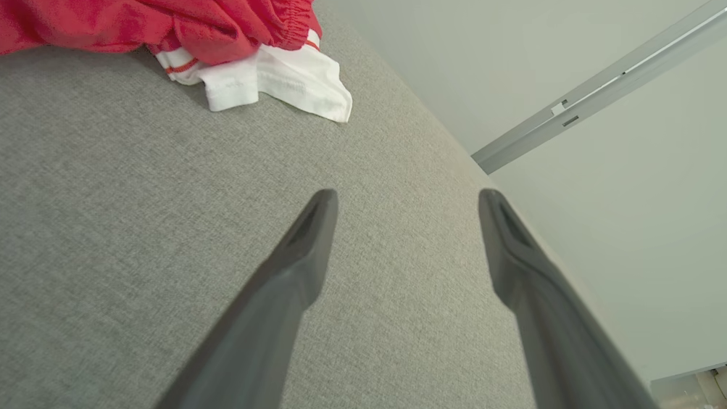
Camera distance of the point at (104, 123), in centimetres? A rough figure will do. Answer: 17
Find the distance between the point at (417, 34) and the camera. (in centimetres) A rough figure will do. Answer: 70
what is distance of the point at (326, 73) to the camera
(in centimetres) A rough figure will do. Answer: 28
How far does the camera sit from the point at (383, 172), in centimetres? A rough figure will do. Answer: 31
